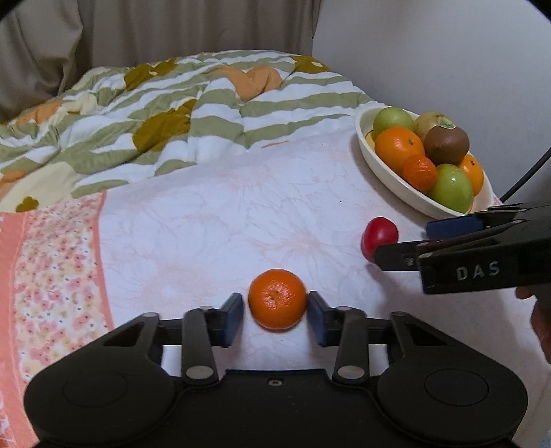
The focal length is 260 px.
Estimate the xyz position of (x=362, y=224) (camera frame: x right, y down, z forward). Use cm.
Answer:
(7.7, -1.4, 21.9)

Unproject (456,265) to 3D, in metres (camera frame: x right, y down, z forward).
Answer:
(0.082, 0.011, 0.095)

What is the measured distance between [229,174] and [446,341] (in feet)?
0.71

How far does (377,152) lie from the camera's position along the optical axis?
238 millimetres

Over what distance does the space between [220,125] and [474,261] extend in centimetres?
52.7

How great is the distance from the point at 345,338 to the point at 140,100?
2.702 feet

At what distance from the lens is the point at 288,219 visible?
8.32 inches

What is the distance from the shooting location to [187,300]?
0.17m

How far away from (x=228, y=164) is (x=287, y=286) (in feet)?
0.51

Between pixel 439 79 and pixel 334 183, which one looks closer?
pixel 334 183

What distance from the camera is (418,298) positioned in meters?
0.18

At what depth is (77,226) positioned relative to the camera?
0.610 feet

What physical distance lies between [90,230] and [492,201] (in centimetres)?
42.2

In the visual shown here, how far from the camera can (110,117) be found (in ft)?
1.76

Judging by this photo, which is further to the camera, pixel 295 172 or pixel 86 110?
pixel 86 110

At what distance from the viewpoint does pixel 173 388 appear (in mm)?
53

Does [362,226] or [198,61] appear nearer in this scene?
[362,226]

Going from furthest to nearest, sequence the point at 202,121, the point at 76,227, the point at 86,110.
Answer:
the point at 86,110 → the point at 202,121 → the point at 76,227

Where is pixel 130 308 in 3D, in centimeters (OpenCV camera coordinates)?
(-10.1, 4.8, 15.5)

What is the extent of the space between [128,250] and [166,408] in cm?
16.4

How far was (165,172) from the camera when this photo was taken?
0.42 metres

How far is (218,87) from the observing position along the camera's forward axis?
594mm

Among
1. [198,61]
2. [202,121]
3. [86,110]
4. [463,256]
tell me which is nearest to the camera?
[463,256]
